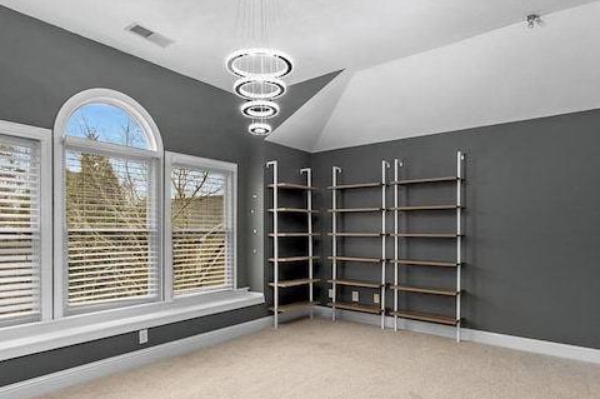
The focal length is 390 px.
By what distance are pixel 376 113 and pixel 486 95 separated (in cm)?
126

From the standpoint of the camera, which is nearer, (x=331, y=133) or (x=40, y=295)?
(x=40, y=295)

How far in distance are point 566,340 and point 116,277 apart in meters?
4.71

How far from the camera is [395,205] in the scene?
17.4 feet

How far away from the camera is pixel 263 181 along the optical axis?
533cm

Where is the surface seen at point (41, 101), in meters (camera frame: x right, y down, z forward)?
(-2.22, -0.83, 3.34)

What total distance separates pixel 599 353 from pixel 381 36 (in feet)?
12.4

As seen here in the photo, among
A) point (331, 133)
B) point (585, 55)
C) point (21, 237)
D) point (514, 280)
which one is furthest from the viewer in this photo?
point (331, 133)

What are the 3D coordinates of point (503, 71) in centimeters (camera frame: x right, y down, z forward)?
(202, -127, 414)

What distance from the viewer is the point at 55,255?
3313 millimetres

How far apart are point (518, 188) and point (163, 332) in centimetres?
419

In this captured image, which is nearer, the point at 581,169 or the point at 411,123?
the point at 581,169

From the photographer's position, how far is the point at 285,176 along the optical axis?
568cm

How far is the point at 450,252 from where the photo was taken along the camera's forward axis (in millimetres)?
4961

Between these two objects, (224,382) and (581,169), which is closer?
(224,382)

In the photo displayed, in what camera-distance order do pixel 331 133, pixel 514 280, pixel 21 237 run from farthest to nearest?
pixel 331 133 > pixel 514 280 > pixel 21 237

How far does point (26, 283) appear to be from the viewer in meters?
3.18

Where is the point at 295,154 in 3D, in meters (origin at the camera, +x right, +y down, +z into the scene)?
(-0.08, -0.66, 5.92)

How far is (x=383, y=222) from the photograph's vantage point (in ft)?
17.8

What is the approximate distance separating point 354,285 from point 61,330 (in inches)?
146

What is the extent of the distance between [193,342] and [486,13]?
4209 millimetres

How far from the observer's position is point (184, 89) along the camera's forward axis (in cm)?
457

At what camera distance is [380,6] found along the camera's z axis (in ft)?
10.8
